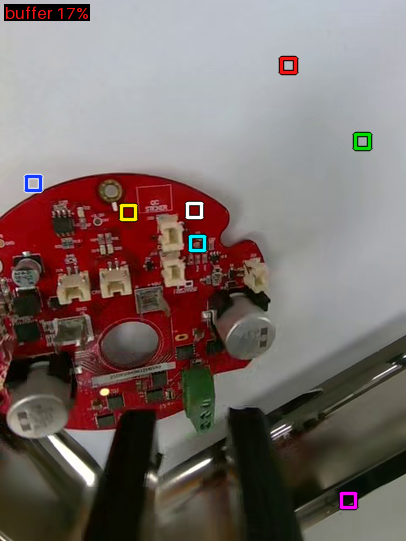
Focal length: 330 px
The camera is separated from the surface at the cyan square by 96 millimetres.
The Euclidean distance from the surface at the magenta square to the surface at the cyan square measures 102 millimetres.
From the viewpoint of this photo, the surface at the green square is 107 millimetres away.
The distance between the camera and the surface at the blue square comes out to 98 millimetres.
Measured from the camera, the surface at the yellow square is 90 millimetres away.
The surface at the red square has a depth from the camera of 98 millimetres.
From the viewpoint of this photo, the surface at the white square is 92 millimetres away.
